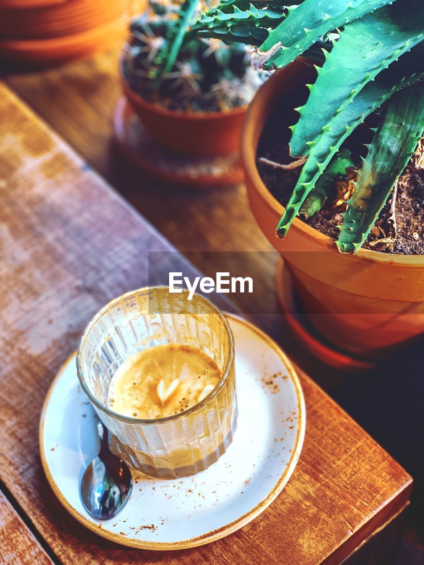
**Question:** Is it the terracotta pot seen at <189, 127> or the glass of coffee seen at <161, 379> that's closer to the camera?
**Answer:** glass of coffee

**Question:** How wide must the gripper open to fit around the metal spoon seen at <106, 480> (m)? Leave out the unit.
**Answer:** 0.028

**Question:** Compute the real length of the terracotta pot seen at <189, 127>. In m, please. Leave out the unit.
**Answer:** 0.106

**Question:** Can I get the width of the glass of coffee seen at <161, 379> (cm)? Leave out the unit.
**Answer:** 8.2

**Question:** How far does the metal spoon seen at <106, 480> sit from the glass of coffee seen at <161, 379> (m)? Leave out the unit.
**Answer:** 0.063

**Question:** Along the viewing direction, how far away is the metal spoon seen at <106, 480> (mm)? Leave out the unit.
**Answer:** 471

